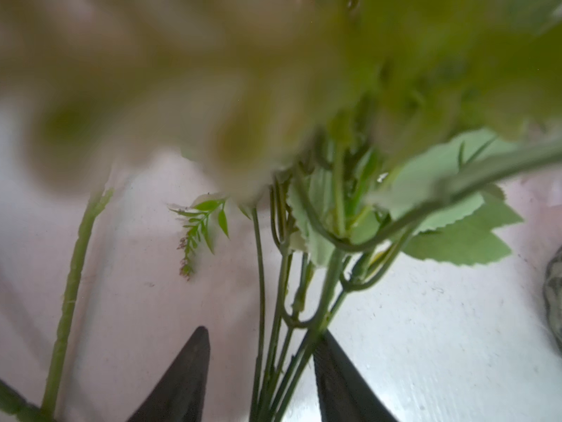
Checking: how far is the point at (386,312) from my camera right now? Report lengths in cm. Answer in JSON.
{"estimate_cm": 14.0}
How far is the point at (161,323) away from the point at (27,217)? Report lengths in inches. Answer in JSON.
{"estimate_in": 3.3}
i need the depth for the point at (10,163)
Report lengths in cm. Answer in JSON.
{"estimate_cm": 11.2}
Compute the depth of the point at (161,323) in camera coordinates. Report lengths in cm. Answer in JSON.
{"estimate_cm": 11.3}
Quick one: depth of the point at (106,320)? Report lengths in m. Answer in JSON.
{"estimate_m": 0.107}
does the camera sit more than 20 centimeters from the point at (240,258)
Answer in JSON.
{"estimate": false}
